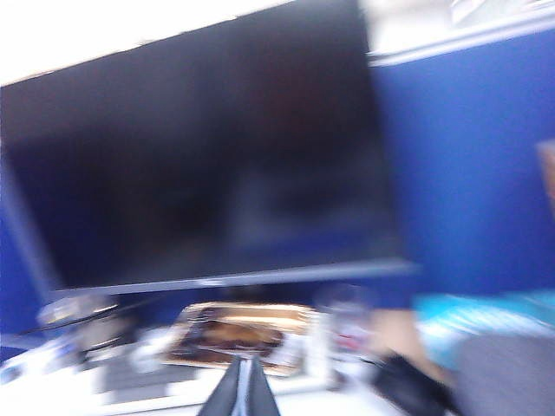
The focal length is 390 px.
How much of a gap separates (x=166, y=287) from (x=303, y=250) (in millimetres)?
243

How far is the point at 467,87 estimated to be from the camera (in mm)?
550

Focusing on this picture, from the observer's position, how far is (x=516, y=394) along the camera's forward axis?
39.3 centimetres

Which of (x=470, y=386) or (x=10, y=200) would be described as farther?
(x=10, y=200)

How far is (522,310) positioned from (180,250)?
1.722 feet

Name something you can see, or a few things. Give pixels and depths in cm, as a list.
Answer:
- cherry tray (238, 334): 65.8 cm
- monitor (199, 156): 55.5 cm

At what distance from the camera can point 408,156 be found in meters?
0.601

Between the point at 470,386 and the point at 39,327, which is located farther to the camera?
the point at 39,327

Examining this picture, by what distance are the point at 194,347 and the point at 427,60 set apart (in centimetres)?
56.7

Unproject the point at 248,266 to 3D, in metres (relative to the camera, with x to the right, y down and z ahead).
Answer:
(-0.051, 0.090, 0.595)

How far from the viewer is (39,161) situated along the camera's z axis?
0.622 m

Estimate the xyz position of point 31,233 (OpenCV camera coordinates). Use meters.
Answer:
(-0.426, 0.046, 0.674)

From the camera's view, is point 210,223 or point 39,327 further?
point 39,327

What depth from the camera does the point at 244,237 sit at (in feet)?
1.908

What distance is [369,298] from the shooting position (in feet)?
2.196

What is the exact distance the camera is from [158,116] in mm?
551

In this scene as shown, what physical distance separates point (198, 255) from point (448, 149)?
0.409 meters

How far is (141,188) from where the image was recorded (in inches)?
23.41
